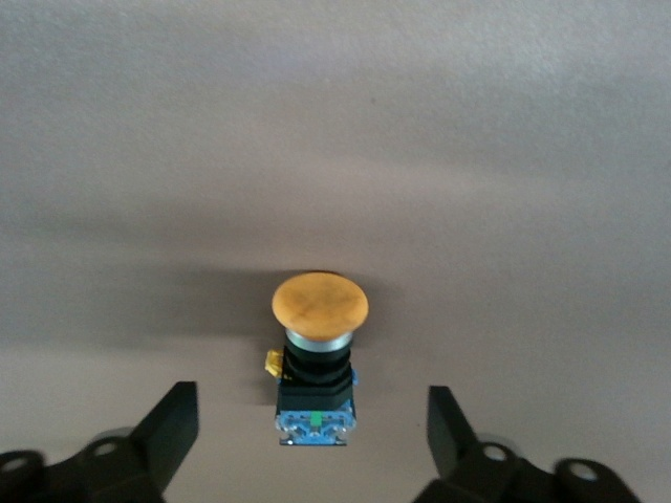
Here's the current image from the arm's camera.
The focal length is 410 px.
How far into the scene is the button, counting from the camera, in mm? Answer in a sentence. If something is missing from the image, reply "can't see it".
The depth of the button is 167 millimetres.

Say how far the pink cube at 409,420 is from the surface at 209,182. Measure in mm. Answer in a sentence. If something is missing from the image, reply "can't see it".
can't see it

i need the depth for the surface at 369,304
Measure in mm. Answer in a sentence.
From the viewpoint of this photo, the surface at 369,304 is 187 millimetres away.

